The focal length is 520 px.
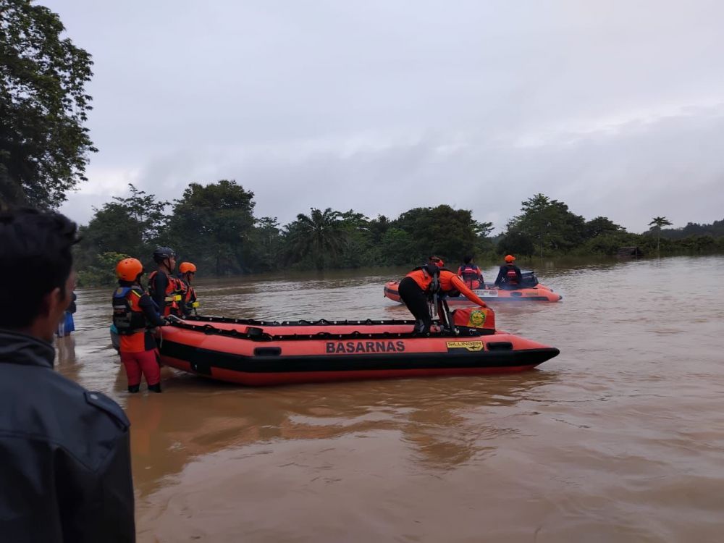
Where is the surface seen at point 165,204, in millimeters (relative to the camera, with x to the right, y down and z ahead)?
(-14776, -5034, 39250)

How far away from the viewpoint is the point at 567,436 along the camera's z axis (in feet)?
12.9

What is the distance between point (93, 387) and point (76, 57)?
13508 mm

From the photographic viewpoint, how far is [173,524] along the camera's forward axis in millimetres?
2799

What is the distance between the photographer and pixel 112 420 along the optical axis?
3.05 ft

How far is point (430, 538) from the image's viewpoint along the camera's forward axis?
2.60 m

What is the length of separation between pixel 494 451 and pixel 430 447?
45 centimetres

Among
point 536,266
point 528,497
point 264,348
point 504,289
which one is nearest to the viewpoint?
point 528,497

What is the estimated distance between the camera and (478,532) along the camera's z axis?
264 centimetres

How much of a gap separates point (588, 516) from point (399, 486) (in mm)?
1060

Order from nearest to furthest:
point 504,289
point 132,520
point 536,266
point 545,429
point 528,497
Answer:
point 132,520 < point 528,497 < point 545,429 < point 504,289 < point 536,266

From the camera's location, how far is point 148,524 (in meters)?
2.81

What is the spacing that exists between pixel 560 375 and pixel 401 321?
2.14 metres

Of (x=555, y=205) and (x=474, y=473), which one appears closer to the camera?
(x=474, y=473)

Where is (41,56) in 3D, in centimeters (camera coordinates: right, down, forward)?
(-920, -617, 1500)

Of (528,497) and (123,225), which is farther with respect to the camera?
(123,225)

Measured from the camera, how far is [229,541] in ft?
8.56

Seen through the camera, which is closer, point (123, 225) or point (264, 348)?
point (264, 348)

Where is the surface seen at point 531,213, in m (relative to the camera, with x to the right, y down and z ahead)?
(14.56, -5.02, 44.97)

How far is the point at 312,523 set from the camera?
2.77m

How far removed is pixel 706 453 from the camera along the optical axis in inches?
138

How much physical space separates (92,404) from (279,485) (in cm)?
257

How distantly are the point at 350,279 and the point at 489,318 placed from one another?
2013cm
